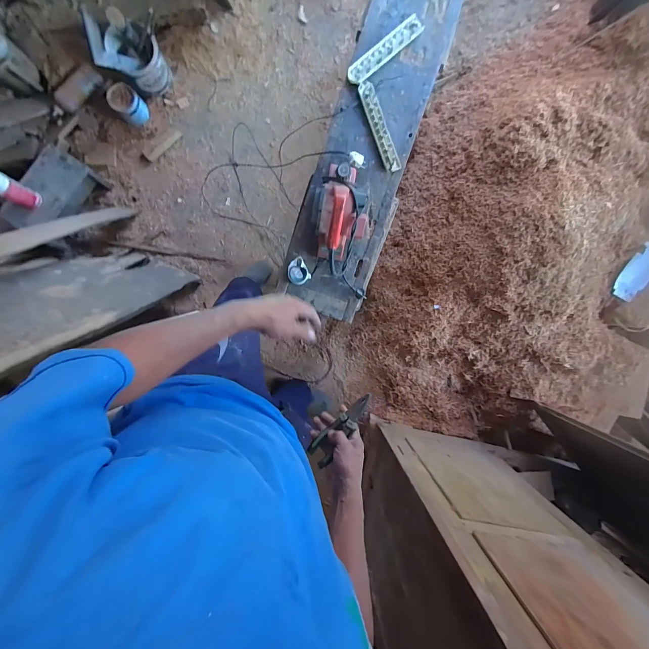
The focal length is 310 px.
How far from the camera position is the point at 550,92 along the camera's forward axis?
113.3cm

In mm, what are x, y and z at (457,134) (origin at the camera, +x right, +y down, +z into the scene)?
(546, -780, 1258)

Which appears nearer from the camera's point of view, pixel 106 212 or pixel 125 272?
pixel 125 272

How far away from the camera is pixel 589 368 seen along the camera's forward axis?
1191 mm

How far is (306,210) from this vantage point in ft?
3.07

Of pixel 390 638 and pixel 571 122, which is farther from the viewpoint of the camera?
pixel 571 122

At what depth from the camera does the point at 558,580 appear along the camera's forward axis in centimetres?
61.8

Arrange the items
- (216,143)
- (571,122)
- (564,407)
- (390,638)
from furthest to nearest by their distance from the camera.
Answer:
(216,143), (564,407), (571,122), (390,638)

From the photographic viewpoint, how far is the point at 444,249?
1.20 meters

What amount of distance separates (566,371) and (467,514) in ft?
2.59

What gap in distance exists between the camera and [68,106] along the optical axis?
131.0cm

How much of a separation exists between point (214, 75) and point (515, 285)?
1.58 metres

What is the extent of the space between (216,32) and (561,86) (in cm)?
142.9

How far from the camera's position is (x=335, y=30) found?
141.8 centimetres

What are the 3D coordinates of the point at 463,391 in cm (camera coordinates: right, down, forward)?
(60.3, 29.0, 132.9)

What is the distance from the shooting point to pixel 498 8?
4.617 feet

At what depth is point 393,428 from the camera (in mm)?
1274

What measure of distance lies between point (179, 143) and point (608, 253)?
73.01 inches

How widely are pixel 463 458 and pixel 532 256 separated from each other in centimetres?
75.2

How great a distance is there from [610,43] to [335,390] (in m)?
1.75

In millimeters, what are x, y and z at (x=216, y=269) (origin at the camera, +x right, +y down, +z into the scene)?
(-507, -256, 1435)

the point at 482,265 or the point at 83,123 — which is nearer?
the point at 482,265

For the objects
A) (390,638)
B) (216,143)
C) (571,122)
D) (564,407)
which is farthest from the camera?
(216,143)
